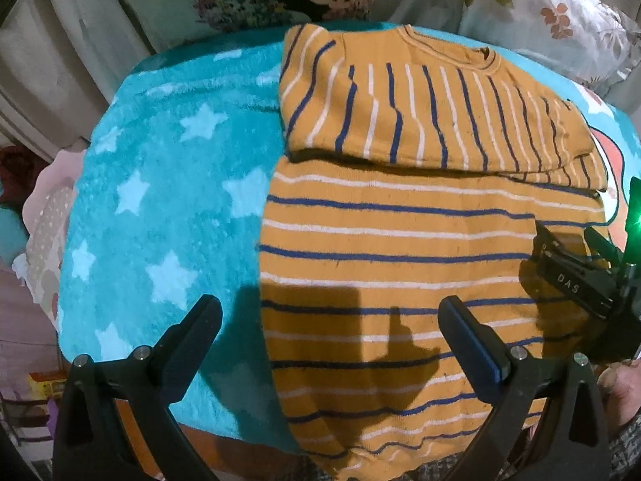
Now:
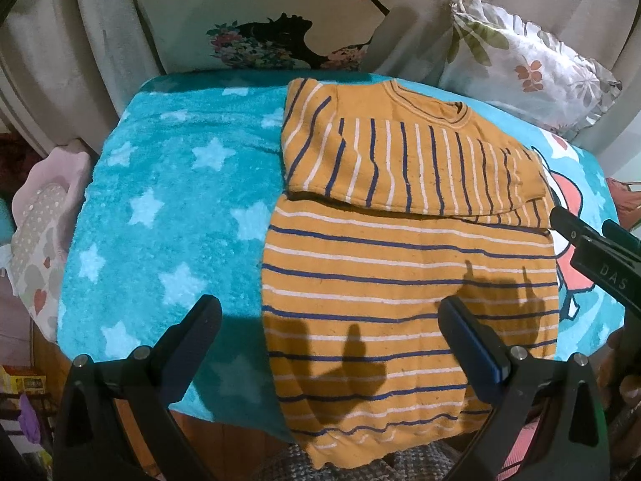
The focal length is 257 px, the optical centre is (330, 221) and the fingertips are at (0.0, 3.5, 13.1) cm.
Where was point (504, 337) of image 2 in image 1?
[562, 324]
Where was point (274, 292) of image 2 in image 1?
[276, 281]
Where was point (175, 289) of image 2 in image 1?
[163, 284]
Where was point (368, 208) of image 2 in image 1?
[394, 164]
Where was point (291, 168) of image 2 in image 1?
[290, 122]
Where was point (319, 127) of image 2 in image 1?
[322, 71]
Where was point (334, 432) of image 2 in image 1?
[359, 450]
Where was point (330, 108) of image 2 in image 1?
[335, 52]
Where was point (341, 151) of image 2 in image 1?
[352, 95]
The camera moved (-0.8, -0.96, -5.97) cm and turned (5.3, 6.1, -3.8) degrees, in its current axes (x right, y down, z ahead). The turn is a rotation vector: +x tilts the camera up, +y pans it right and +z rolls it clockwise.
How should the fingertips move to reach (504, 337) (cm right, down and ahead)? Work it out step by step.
In image 1: (562, 324)
Lens distortion: too large to triangulate
Estimated depth ≈ 22.4 cm
Right of the camera ≈ 20.2 cm
Down from the camera ≈ 13.5 cm
From the fingertips = (right, down, depth) - fingertips = (20.2, 13.5, 22.4) - (0.0, 3.5, 13.1) = (20.2, 10.0, 9.3) cm
Between the fingers? no
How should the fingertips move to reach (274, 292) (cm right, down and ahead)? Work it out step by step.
In image 1: (276, 281)
Lens distortion: small
Without the rotation = (276, 281) rotated by (-5.3, -6.1, 3.8) degrees = (240, 304)
Disparity in x = 240 - 274 = -34 px
Pixels from centre = 240 - 330 = -90 px
Depth = (focal length × move right - pixels from centre × move ahead) / disparity = (257 × (-0.8) - (-90) × (-5.97)) / (-34) = (-205.6 - 537.3) / (-34) = -742.9 / (-34) = 21.8 cm
Right of the camera ≈ -5.0 cm
Down from the camera ≈ 6.3 cm
From the fingertips = (right, down, depth) - fingertips = (-5.0, 6.3, 21.8) - (0.0, 3.5, 13.1) = (-5.0, 2.8, 8.7) cm
Between the fingers? no
